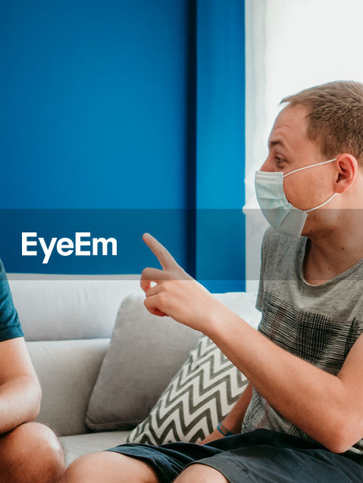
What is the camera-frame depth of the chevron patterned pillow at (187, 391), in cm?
162.3
